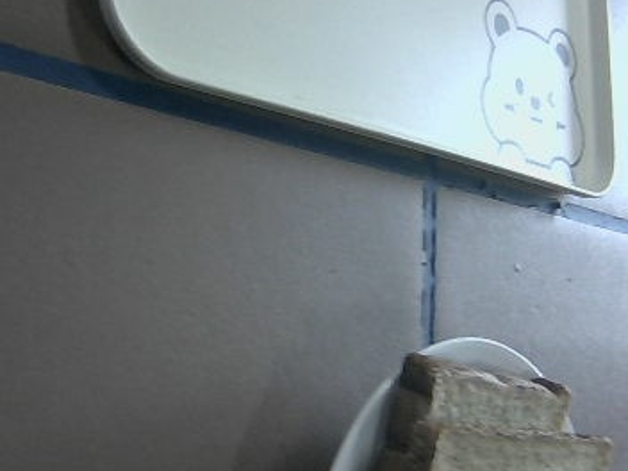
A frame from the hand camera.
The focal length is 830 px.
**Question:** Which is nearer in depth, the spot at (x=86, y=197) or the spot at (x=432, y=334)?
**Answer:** The spot at (x=86, y=197).

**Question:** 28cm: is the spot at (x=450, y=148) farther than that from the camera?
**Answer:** Yep.

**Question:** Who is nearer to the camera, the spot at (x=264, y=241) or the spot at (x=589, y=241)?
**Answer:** The spot at (x=264, y=241).

